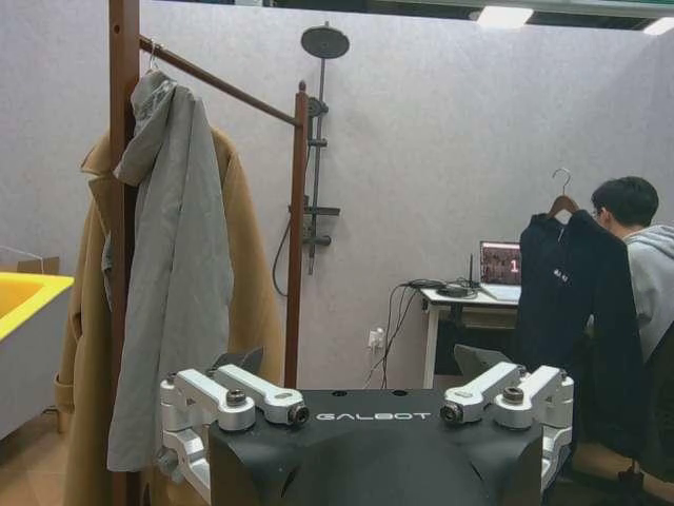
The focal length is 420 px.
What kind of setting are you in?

You are in an indoor room with a plain light-coloured wall, a clothes rack and a desk.

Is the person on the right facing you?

No, the person is turned away from you.

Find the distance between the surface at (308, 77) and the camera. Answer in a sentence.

I'd estimate 227 centimeters.

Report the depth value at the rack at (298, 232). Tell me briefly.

About 151 centimeters.

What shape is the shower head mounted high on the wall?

The shower head is round and flat, like a disc.

